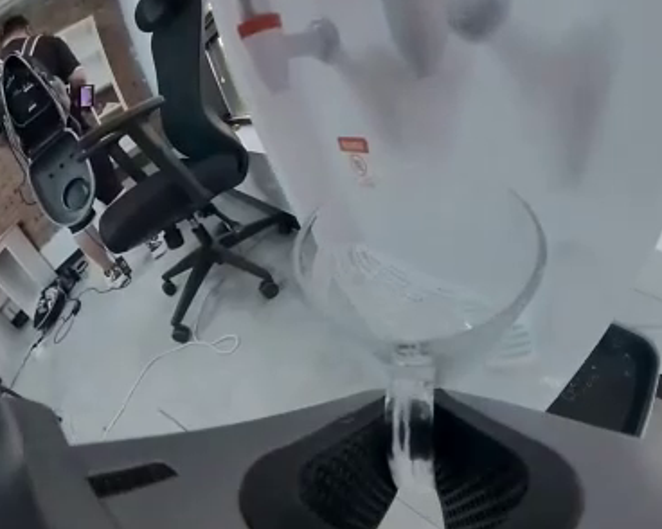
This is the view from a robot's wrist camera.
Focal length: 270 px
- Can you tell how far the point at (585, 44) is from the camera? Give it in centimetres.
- 4 centimetres
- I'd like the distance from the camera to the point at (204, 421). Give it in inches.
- 31 inches
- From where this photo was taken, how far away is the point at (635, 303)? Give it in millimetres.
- 253 millimetres
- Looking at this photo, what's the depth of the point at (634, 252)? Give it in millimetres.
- 63 millimetres
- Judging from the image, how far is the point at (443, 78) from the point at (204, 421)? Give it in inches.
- 38 inches
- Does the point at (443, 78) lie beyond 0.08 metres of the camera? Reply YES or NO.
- YES
